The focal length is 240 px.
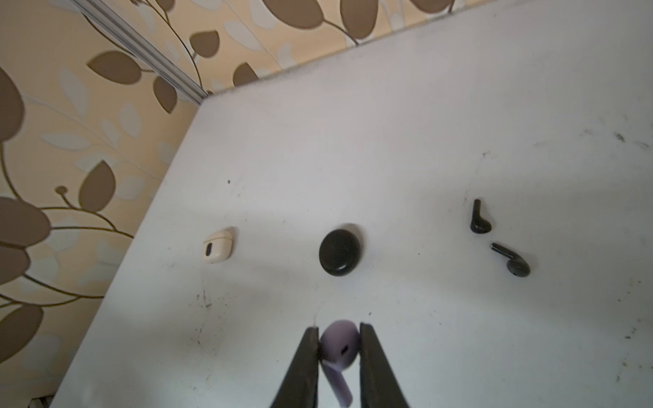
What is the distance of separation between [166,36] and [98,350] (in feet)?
2.06

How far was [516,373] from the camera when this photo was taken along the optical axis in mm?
169

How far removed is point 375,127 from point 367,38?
0.21 meters

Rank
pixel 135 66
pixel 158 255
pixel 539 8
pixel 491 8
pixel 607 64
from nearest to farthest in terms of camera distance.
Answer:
pixel 607 64
pixel 539 8
pixel 491 8
pixel 158 255
pixel 135 66

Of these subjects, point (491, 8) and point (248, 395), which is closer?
point (248, 395)

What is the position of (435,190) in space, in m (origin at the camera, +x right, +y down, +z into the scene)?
(0.117, -0.013, 0.251)

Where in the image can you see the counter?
(433, 104)

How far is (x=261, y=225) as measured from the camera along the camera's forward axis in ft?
1.22

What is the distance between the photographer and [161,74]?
66.3 cm

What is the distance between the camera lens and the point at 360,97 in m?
0.37

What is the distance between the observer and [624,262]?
0.16 meters

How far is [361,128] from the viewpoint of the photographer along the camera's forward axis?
1.123 feet

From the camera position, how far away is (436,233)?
23.4cm

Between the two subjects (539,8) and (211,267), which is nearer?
(539,8)

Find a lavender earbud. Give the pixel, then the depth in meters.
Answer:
(339, 350), 0.091 meters

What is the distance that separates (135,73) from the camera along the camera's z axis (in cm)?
62.6

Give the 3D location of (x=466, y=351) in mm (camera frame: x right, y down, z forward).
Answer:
(113, 110, 189)

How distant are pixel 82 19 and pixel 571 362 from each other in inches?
36.48

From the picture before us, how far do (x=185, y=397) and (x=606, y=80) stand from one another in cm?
56.6
